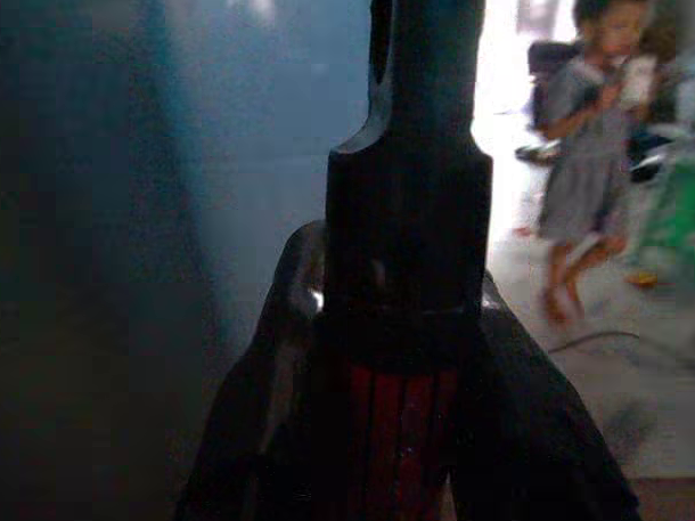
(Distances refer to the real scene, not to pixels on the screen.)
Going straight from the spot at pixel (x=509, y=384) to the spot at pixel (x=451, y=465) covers 0.019 metres.
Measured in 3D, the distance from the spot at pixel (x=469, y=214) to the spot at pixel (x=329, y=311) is 0.024 metres.
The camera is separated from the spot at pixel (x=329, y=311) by 0.067 metres.
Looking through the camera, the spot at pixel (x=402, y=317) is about 0.064 metres away.
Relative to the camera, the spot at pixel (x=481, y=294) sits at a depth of 0.068 metres.
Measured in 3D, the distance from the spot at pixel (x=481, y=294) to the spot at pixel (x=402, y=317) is 0.013 metres.
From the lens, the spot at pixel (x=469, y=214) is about 0.061 metres away.
